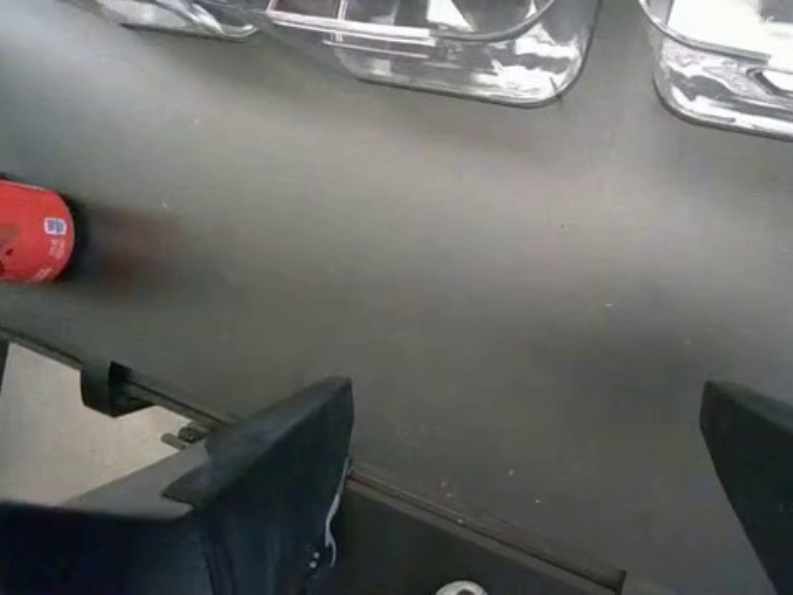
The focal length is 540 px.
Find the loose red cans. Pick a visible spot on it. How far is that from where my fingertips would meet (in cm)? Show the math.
Where the fingertips would meet: pixel (530, 392), depth: about 10.9 cm
Loose red cans: pixel (5, 248), depth: about 32.5 cm
Forward = object depth - fingertip depth = 32.5 - 10.9 = 21.6 cm
Right of the fingertips: about -30.0 cm
Down from the fingertips: about -5.1 cm
Total distance = sqrt(forward^2 + right^2 + down^2) = sqrt(21.6^2 + (-30.0)^2 + (-5.1)^2) = 37.3 cm
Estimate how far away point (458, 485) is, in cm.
29.9
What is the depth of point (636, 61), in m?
0.27
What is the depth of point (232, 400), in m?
0.34
